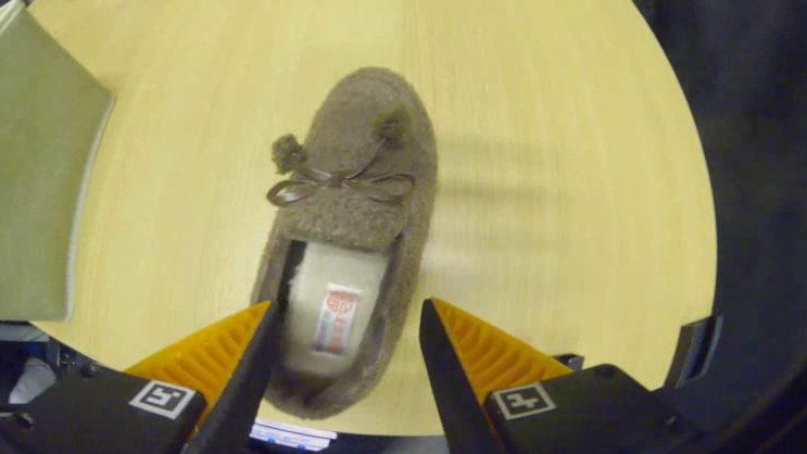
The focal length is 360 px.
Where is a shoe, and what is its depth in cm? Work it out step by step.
Location: (353, 198)
Edge pixels: (270, 233), (421, 254)
Apparent span = sqrt((421 - 270)^2 + (254 - 233)^2) = 152 px
Physical span ≈ 7.3 cm
Distance = focal length * physical span / apparent span = 360 * 7.3 / 152 = 17.3 cm
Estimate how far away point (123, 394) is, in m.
0.059
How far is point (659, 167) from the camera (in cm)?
23.8
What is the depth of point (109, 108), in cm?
30.8
